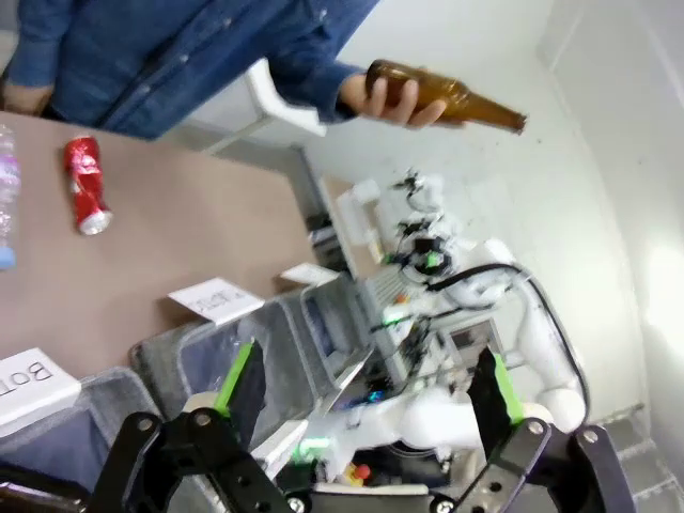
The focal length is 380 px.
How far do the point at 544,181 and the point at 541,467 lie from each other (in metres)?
2.955

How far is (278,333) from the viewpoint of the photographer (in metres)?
0.667

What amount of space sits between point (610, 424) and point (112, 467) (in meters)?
3.410

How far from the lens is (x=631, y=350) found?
2.406 metres

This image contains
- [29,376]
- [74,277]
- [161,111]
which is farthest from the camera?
[161,111]

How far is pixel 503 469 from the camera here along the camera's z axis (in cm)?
7.5

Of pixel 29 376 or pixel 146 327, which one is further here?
pixel 146 327

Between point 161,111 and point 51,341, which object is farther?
point 161,111

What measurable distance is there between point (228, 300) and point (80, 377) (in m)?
0.250

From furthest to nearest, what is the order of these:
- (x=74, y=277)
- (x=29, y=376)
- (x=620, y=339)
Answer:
(x=620, y=339) > (x=74, y=277) > (x=29, y=376)

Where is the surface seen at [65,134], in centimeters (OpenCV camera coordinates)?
(-40.5, -20.4, 41.9)

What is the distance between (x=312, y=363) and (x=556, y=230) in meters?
2.495

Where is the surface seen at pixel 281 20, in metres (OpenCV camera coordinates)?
(-0.092, -0.347, 0.439)

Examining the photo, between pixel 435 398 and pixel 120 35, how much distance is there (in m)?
0.879

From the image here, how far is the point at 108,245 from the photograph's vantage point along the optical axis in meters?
0.456

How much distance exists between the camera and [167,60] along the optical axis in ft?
1.418

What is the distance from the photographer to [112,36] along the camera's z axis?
0.369 m

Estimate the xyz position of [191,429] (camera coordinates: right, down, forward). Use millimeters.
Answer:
(-41, 40, 90)

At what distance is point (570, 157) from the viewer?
8.230 feet

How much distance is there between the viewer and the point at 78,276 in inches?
15.29

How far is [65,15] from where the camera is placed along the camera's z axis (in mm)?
319

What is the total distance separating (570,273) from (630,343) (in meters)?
0.773

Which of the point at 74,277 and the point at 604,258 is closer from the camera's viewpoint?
the point at 74,277
